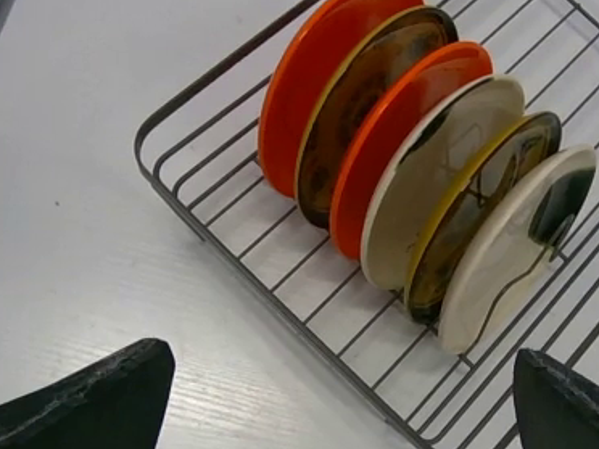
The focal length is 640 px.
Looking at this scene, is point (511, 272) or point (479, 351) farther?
point (479, 351)

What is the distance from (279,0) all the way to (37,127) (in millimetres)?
198

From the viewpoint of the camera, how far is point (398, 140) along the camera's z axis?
0.345m

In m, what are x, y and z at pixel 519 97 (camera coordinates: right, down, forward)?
(0.130, -0.076, 0.374)

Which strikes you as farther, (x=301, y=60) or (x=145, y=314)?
(x=145, y=314)

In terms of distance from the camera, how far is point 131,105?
0.459 m

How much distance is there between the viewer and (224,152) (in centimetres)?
45.3

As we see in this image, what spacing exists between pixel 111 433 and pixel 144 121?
14.21 inches

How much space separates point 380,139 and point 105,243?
0.197 meters

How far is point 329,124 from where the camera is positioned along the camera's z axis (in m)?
0.347

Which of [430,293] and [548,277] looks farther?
[548,277]

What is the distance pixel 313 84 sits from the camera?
0.348m

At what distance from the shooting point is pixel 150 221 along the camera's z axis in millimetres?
432

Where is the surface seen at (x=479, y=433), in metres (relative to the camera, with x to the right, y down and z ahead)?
(0.119, 0.139, 0.403)

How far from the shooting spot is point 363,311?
1.386 ft

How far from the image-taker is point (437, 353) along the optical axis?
41.8cm

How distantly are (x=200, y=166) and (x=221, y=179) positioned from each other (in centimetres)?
1.7
